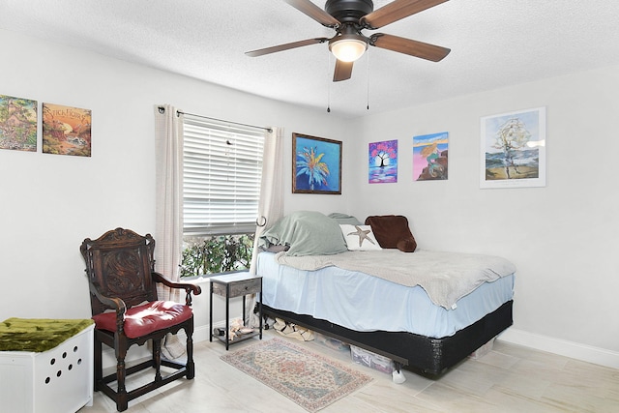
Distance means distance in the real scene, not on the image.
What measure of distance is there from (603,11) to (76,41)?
3.49 m

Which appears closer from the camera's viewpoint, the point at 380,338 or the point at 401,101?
the point at 380,338

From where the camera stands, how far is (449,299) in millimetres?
2438

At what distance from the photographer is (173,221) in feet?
10.7

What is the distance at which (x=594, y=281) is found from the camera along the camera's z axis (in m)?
3.11

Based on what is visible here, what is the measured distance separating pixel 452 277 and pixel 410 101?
7.56ft

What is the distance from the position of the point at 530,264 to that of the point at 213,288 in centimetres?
304

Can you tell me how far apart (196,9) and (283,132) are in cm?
209

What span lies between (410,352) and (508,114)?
2.53 meters

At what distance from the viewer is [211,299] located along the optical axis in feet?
11.1

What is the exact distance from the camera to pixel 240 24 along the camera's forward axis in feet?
7.74

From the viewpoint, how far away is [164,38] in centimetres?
258

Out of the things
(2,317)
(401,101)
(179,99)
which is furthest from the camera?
(401,101)

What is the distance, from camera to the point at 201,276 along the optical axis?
366 cm

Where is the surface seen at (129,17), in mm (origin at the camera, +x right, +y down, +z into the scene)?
(-1151, -1203, 2299)

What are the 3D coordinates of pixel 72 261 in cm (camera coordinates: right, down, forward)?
(-180, 42, 274)

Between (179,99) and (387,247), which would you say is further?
(387,247)

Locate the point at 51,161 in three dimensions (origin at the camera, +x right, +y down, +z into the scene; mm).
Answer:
(-1902, -335, 2658)

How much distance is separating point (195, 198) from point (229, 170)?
0.49 meters

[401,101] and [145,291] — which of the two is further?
[401,101]

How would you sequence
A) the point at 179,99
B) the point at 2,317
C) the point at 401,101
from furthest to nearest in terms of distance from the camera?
the point at 401,101 > the point at 179,99 > the point at 2,317

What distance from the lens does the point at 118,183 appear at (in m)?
3.00

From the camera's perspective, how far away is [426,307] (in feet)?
8.22
